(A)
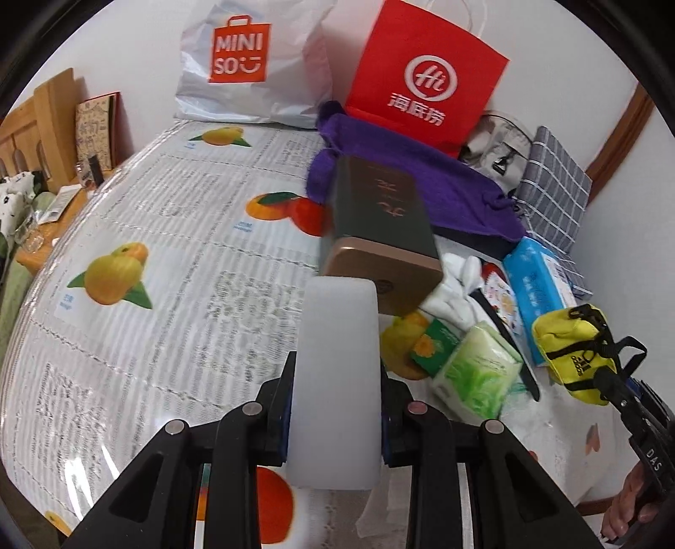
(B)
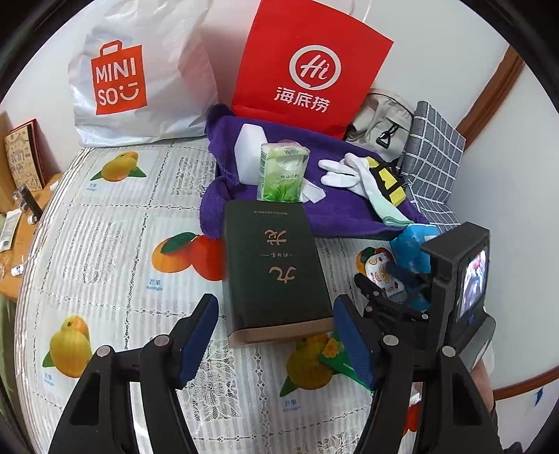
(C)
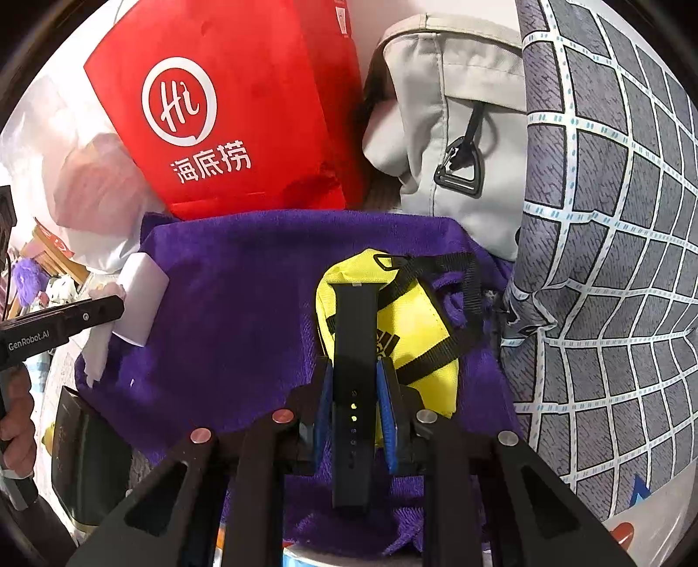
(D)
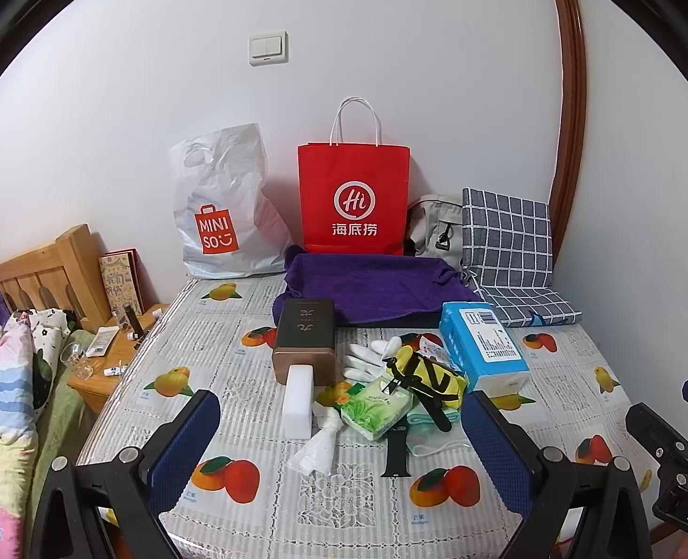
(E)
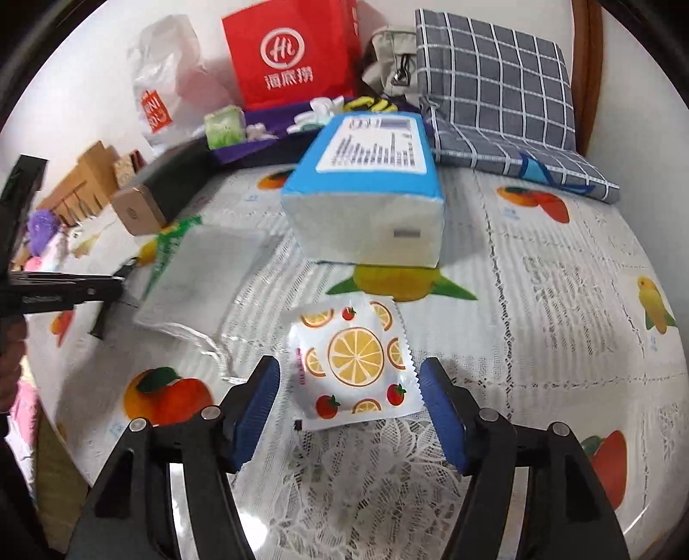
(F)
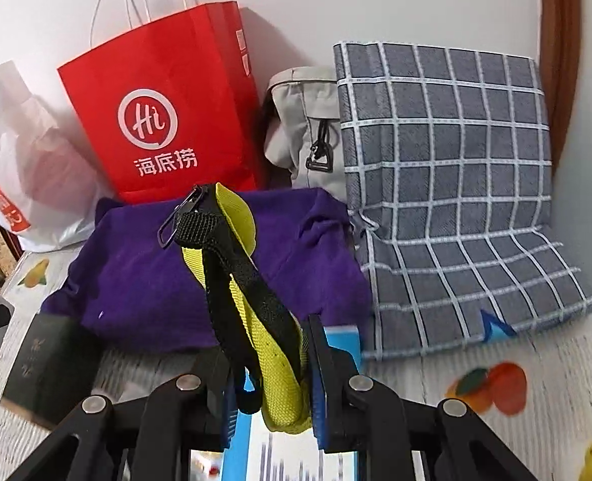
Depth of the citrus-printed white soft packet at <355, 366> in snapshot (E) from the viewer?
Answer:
Around 0.125 metres
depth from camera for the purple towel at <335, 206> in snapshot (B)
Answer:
Around 0.307 metres
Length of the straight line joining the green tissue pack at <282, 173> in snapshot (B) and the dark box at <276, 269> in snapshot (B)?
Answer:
Around 0.125 metres
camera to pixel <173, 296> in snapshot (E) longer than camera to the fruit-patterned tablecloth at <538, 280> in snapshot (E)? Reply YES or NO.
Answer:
YES
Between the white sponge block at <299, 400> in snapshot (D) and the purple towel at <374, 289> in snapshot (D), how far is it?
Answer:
Around 0.324 metres
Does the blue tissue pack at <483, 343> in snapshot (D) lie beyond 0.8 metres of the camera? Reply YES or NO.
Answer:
NO
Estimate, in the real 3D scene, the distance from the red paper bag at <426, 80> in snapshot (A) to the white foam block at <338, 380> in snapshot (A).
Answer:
Around 0.445 metres
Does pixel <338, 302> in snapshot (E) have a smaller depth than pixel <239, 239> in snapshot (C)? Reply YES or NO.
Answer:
YES
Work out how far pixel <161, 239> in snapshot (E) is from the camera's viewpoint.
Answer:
Around 0.215 metres
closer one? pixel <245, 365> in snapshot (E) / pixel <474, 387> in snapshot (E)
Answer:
Pixel <474, 387> in snapshot (E)
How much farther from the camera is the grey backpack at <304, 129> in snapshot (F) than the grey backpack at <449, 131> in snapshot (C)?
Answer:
0.216 metres
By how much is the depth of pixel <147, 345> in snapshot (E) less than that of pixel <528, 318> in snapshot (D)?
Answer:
0.326 metres
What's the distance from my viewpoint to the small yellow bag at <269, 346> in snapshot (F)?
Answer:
Around 0.086 metres
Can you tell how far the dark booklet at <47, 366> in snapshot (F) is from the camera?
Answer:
Around 0.202 metres
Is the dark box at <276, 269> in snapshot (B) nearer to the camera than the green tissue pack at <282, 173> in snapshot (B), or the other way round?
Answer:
The dark box
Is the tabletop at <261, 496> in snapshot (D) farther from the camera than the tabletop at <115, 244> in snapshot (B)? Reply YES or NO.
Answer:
YES
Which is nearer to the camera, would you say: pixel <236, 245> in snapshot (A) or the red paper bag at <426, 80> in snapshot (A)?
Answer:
Pixel <236, 245> in snapshot (A)
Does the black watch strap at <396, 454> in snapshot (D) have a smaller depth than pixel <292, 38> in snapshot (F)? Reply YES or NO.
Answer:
YES
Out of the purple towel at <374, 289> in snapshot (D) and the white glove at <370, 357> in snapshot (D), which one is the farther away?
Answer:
The purple towel
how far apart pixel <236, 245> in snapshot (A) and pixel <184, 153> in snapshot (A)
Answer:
Around 0.178 metres
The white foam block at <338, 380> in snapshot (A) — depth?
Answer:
Around 0.087 metres
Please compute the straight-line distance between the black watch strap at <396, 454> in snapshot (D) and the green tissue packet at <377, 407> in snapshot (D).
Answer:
Around 0.060 metres
